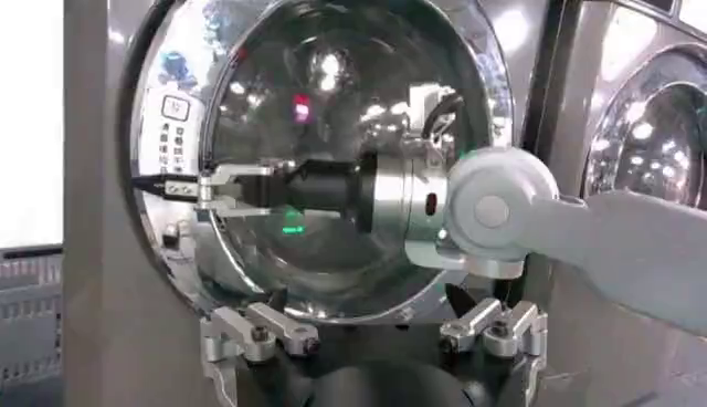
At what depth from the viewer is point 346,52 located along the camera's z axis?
48.4cm

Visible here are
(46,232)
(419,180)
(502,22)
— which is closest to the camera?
(419,180)

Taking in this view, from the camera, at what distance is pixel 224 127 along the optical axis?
1.465 feet

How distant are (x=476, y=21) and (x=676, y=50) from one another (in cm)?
50.4

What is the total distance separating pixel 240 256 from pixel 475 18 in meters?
0.45

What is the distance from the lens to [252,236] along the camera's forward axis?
473 millimetres

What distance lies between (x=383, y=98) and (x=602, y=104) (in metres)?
0.45

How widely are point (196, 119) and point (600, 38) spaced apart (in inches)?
26.48

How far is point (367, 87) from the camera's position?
1.647 feet

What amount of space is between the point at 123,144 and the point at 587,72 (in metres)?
0.72

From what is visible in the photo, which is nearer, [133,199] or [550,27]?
[133,199]

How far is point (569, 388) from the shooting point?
2.622 ft

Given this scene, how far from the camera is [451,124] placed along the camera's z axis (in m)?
0.54

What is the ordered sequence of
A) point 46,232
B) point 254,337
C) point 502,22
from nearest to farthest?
point 254,337
point 502,22
point 46,232

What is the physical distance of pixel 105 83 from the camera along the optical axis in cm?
37.6

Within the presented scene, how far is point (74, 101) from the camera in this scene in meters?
0.38

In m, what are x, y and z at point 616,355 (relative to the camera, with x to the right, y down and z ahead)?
(0.626, 0.357, 0.852)

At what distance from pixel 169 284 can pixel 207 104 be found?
8.73 inches

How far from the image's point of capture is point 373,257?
562 mm

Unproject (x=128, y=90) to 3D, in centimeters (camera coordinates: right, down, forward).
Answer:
(-23.5, -12.0, 38.3)

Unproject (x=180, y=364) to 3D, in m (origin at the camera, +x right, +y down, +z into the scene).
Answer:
(-0.221, 0.208, 0.470)

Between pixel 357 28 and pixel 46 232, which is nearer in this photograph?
pixel 357 28
